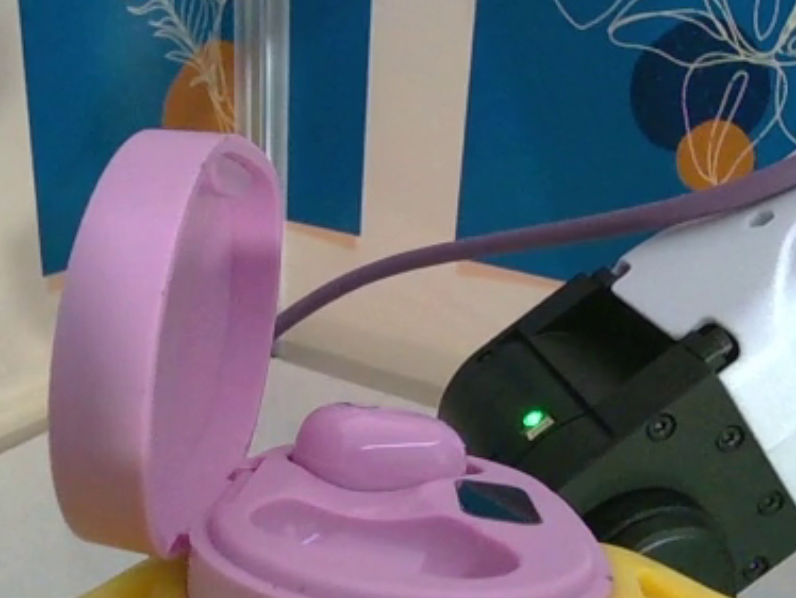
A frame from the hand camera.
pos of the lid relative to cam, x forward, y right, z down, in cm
(7.4, -2.2, 0.1)
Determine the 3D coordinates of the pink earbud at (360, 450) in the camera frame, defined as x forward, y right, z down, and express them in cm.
(8.8, -0.3, 1.7)
